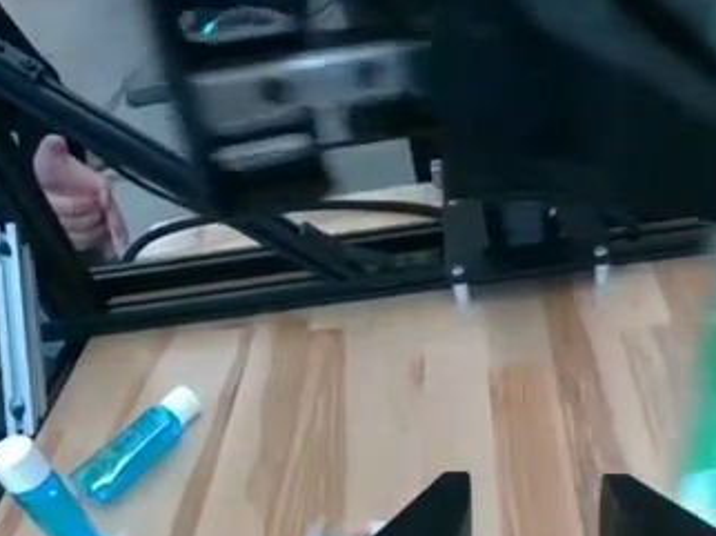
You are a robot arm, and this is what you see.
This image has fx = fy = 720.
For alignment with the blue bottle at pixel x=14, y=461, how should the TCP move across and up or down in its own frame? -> Left: 0.236 m, then down: 0.108 m.
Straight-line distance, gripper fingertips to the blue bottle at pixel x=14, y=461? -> Approximately 0.340 m.
